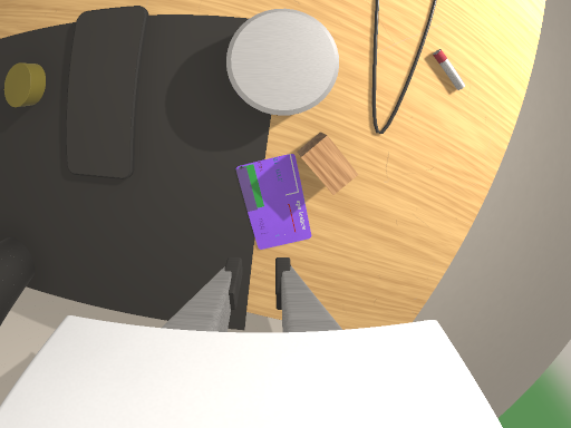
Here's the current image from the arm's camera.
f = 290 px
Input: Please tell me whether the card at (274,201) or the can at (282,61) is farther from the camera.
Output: The card
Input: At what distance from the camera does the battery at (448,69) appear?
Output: 0.222 m
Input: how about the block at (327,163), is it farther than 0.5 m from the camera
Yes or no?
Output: No
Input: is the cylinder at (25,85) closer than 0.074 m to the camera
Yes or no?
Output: No
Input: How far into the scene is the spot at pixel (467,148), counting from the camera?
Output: 0.263 m
